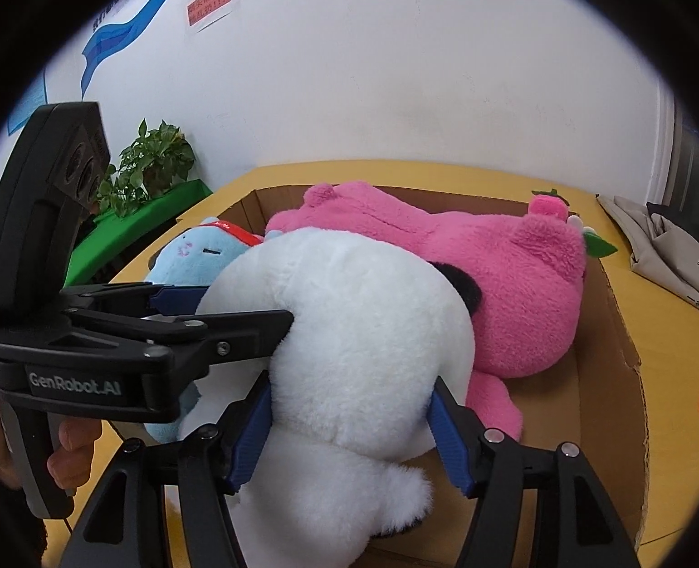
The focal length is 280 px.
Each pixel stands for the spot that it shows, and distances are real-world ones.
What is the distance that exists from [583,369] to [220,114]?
115.1 centimetres

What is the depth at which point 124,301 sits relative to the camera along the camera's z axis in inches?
4.46

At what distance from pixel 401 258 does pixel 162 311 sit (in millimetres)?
131

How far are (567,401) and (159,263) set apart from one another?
13.95 inches

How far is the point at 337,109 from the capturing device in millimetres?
687

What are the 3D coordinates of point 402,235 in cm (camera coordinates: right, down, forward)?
(3.9, -3.7, 20.4)

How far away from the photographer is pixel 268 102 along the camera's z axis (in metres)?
0.73

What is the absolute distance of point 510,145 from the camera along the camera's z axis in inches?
22.41

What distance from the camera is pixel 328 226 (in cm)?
21.7

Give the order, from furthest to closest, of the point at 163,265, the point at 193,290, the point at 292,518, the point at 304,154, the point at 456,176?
the point at 304,154, the point at 456,176, the point at 163,265, the point at 193,290, the point at 292,518

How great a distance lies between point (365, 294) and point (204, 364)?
0.06 meters

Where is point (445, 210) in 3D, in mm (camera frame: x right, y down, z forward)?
(105, -82, 290)

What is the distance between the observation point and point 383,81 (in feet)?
1.94

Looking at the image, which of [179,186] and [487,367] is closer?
[487,367]

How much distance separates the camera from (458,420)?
7.9cm

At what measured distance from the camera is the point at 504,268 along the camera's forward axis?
5.65 inches

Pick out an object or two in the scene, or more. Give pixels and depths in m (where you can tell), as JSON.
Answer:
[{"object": "leafy green potted plant", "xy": [145, 171], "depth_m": 0.794}, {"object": "yellow tabletop", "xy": [667, 317]}]
